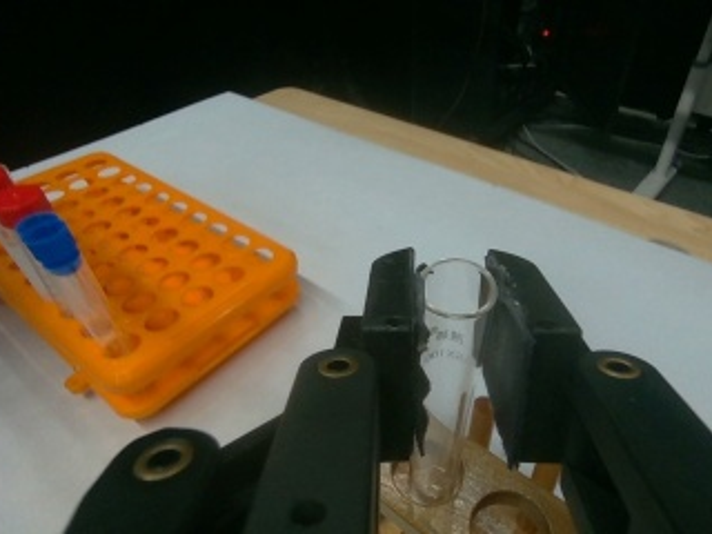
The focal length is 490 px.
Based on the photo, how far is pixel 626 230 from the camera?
40.1cm

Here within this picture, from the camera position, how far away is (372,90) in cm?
164.6

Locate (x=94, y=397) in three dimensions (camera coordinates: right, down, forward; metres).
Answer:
(-0.149, 0.075, 0.291)

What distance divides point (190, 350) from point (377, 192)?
23.5 cm

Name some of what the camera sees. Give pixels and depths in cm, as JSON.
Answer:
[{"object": "brown wooden tube rack", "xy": [495, 495], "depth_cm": 14.3}]

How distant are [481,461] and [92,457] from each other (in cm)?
21.1

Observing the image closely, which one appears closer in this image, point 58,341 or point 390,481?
point 390,481

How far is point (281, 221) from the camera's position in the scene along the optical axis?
0.414 metres

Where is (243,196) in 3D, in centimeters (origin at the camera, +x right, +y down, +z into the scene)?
(-10.0, -6.4, 44.9)

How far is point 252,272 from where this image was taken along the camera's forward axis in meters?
0.290

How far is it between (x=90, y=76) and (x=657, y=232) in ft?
3.818

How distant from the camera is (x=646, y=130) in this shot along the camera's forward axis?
5.907 feet

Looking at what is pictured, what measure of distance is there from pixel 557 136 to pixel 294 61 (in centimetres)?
101.4

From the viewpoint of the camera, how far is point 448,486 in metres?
0.121

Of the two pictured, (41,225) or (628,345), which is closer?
(41,225)

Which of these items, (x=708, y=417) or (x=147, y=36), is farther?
(x=147, y=36)

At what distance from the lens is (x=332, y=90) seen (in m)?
1.712

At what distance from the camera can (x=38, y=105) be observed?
103.9 cm
